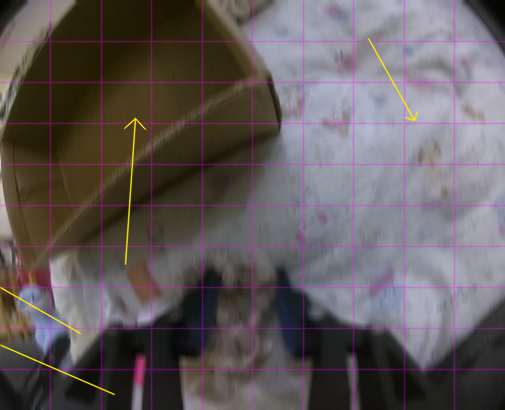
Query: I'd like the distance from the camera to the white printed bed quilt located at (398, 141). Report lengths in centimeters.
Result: 9.5 centimeters
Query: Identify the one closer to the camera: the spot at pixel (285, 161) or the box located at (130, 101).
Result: the spot at pixel (285, 161)
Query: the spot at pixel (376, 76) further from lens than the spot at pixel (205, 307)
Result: yes
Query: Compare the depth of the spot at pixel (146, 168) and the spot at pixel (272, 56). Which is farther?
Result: the spot at pixel (272, 56)
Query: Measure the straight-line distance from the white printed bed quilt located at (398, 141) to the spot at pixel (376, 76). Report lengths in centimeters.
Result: 7.3 centimeters
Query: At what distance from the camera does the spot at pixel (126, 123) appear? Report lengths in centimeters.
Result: 16.5 centimeters
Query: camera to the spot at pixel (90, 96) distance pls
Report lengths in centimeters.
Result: 16.8 centimeters
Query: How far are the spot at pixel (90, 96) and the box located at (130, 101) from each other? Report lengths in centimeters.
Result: 8.5 centimeters
